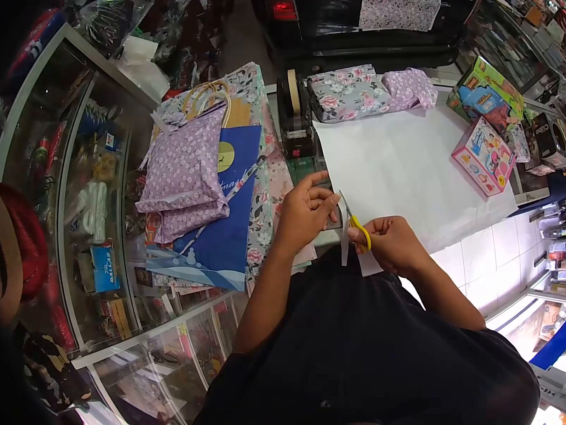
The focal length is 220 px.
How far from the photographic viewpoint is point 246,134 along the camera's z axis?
1.430 ft

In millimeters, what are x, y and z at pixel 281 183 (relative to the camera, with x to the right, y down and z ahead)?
(-4, -56, 415)

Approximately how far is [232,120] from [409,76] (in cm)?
41.6

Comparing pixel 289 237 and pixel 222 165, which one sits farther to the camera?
pixel 222 165

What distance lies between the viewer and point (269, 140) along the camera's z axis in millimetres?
426

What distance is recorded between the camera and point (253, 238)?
15.99 inches

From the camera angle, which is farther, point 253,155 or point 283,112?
point 253,155

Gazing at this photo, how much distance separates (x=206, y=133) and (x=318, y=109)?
22.4 cm

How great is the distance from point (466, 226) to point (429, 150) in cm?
18.5

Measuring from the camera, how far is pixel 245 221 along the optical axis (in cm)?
39.9

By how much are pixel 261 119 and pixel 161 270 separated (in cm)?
40.0

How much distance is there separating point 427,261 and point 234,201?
35.3 centimetres

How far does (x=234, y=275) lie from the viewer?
387 mm

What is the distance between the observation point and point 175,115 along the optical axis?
44.0 cm

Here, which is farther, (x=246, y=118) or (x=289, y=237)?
(x=246, y=118)

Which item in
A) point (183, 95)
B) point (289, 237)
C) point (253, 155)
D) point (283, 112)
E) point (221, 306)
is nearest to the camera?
point (289, 237)

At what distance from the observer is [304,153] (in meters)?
0.399

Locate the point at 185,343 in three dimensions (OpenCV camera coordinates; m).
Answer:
(-0.378, 0.476, 0.635)

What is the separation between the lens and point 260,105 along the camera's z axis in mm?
436

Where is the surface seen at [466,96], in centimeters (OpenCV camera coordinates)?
(40.5, -26.8, 30.6)

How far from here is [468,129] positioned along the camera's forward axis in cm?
35.5

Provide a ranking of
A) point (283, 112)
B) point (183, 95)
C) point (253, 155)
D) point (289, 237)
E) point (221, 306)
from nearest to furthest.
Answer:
point (289, 237) < point (283, 112) < point (253, 155) < point (183, 95) < point (221, 306)

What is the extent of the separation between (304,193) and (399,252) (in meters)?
0.174
